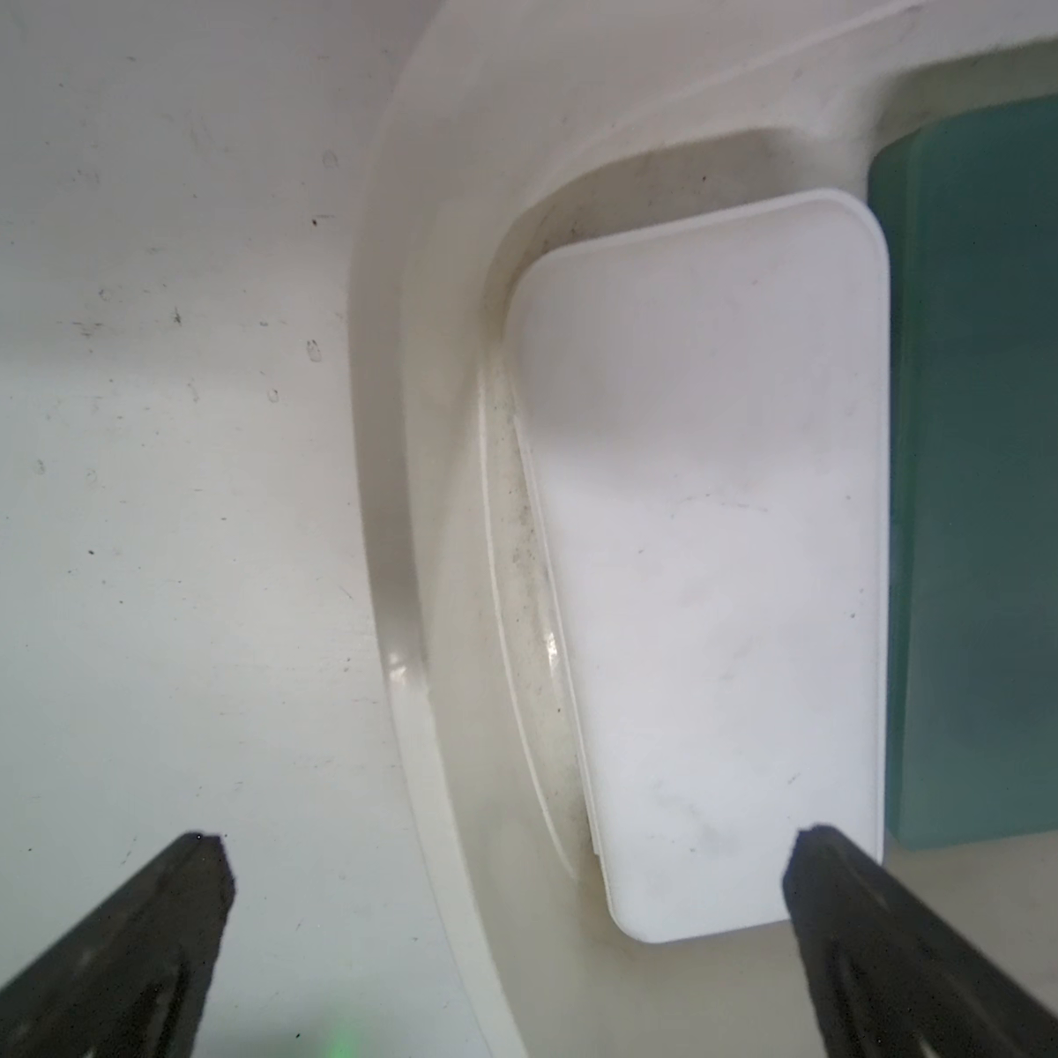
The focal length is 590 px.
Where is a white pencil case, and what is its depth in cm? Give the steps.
Location: (701, 548)
Edges: (548, 599), (888, 541)
Span in the image = sqrt((888 - 548)^2 + (599 - 541)^2) = 345 px
Physical span ≈ 9.1 cm
Distance from the camera = focal length * physical span / span in the image = 590 * 9.1 / 345 = 15.6 cm
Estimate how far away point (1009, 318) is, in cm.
14.2
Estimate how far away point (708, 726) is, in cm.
17.0
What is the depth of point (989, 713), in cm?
17.6
